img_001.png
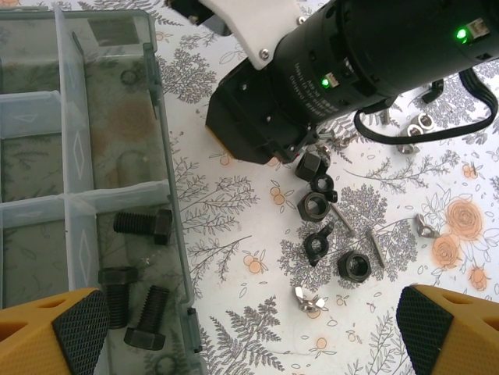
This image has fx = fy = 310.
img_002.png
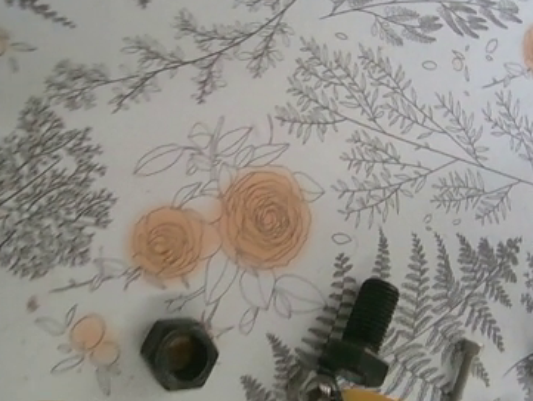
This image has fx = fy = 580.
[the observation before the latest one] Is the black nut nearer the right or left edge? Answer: right
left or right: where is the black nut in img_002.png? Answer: left
